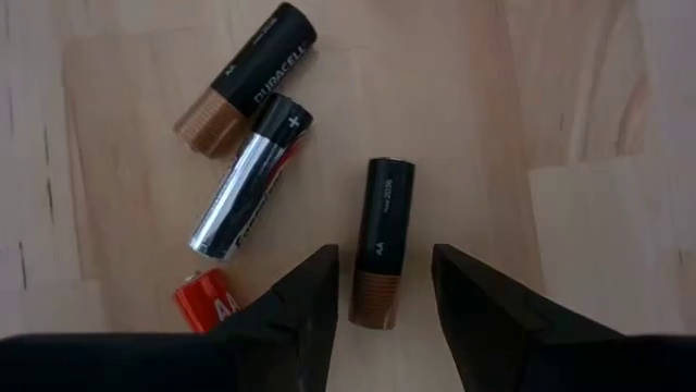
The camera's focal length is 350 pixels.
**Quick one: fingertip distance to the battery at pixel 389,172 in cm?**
2.9 cm

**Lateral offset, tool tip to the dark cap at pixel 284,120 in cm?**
Left: 2.8 cm

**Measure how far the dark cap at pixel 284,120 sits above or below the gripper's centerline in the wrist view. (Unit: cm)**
Up: 4.3 cm

